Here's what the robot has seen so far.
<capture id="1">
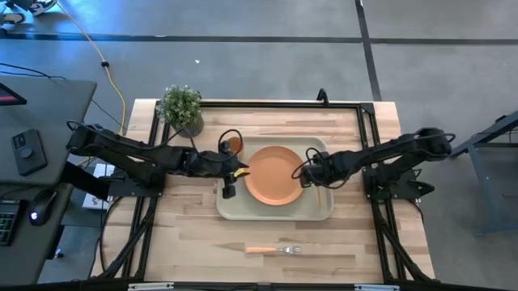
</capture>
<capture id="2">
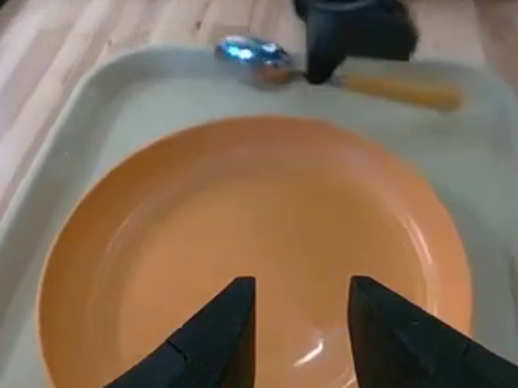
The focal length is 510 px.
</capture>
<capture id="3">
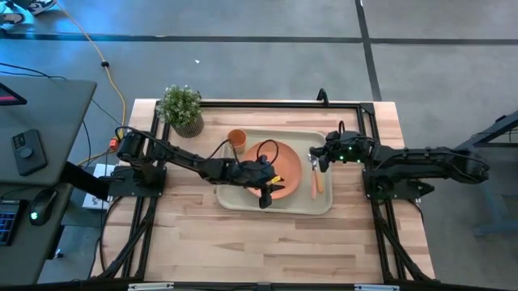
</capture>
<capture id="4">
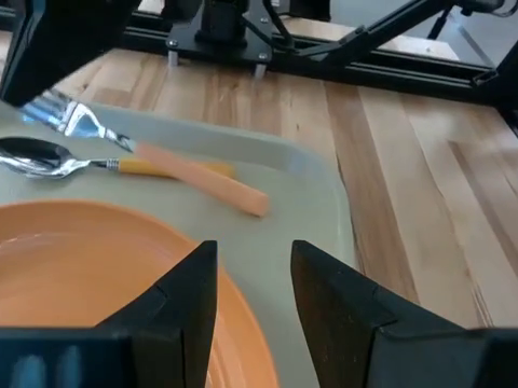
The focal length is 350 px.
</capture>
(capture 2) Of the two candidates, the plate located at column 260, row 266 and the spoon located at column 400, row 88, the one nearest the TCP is the plate.
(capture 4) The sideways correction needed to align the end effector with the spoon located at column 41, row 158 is 6 inches to the left.
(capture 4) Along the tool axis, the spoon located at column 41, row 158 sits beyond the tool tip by 7 inches.
